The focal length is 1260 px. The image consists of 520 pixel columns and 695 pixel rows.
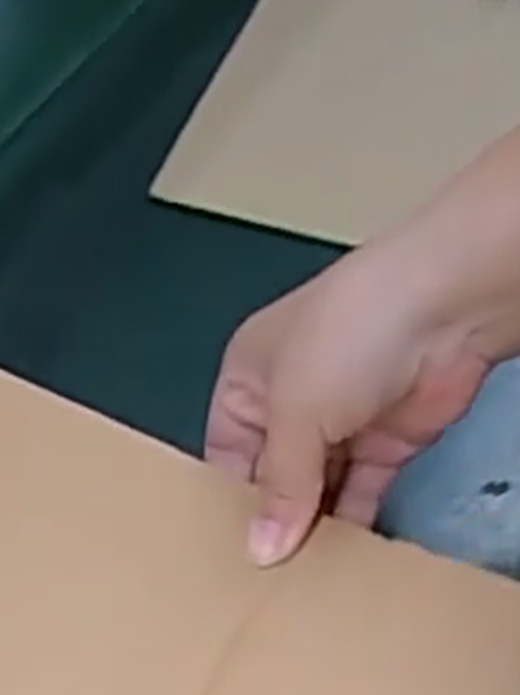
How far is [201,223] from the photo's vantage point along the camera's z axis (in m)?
0.590

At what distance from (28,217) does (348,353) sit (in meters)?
0.252

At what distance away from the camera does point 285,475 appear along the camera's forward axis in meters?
0.412

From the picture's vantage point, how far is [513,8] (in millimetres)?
710

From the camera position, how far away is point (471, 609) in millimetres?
403

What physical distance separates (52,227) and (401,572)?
0.890ft

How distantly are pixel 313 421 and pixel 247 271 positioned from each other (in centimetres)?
17.7

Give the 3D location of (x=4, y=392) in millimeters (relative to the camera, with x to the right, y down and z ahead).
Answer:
(-92, 16, 453)

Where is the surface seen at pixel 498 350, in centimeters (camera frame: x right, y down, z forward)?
(7.7, 0.1, 41.1)

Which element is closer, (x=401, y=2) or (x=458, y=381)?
(x=458, y=381)

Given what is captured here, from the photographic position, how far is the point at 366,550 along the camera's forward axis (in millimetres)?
420

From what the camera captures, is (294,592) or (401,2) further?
(401,2)

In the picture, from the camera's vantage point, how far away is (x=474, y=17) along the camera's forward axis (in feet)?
2.354

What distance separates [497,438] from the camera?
0.502 metres

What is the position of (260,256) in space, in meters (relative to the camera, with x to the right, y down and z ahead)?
(0.000, -0.041, 0.576)

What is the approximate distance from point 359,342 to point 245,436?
0.074 meters

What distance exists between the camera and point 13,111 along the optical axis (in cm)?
73.7

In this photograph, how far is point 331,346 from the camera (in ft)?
1.324

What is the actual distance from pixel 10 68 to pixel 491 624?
0.915 metres

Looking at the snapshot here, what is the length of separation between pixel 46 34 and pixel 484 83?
1.884 feet
